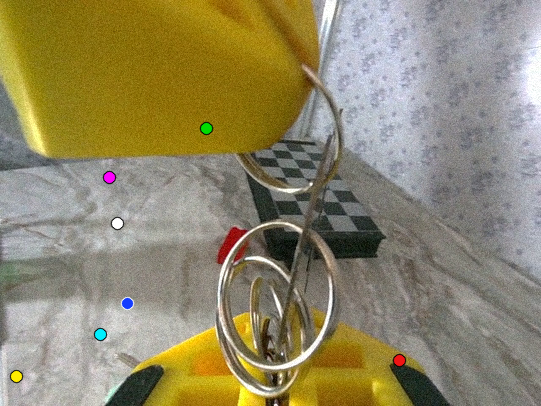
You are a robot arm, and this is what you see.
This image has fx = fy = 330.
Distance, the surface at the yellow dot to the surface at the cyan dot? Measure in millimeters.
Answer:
approximately 73 mm
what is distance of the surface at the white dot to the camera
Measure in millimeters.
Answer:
approximately 497 mm
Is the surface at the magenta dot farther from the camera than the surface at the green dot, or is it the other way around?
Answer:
the surface at the magenta dot
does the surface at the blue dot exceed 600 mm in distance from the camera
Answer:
no
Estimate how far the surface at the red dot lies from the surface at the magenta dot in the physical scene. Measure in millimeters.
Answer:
approximately 626 mm
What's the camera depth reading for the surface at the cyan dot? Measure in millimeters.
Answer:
approximately 346 mm
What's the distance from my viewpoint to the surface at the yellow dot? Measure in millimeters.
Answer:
approximately 300 mm
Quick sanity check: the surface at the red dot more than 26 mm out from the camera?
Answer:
yes
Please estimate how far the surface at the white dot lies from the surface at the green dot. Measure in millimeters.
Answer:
approximately 505 mm
